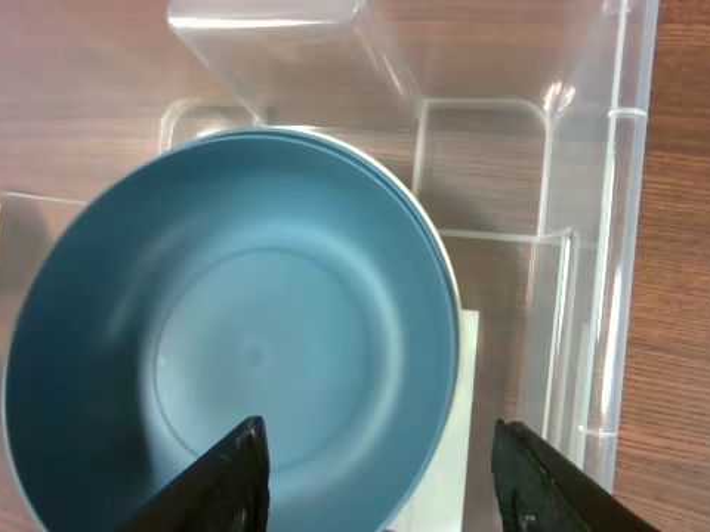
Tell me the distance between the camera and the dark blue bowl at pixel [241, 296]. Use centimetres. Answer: Approx. 26.7 centimeters.
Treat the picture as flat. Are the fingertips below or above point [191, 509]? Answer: Above.
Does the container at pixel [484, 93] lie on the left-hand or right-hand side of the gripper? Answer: Right.
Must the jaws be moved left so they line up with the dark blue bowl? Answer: Yep.
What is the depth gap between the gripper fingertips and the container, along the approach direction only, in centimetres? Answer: Approx. 20.9 centimeters.
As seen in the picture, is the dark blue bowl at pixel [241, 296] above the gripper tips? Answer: Yep.
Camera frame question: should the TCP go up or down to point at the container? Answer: Up.
